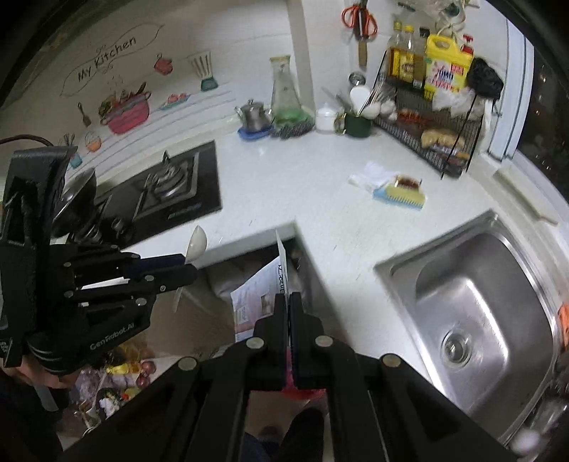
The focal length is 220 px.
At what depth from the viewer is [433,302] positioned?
0.45 meters

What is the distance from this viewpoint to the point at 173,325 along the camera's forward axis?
0.67 meters

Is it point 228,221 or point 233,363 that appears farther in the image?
point 228,221

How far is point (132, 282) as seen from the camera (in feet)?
0.41

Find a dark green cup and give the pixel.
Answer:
[357, 124]

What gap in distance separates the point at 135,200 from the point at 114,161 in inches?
12.69

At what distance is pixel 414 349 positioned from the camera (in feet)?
0.77

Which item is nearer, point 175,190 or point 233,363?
point 233,363

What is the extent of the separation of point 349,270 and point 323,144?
416mm

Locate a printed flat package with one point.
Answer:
(259, 291)

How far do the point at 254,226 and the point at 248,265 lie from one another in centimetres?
34.1

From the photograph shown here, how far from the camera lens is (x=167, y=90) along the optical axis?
0.52 m

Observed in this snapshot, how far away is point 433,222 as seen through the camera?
1.182 feet

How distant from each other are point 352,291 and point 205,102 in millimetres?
761

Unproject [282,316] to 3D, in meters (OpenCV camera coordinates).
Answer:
(-0.002, 0.035, 0.100)

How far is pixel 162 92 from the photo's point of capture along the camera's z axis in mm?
517

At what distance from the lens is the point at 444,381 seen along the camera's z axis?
193 millimetres

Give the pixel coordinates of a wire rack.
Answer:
(431,145)

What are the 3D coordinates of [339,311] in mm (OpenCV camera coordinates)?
(75, 98, 293)
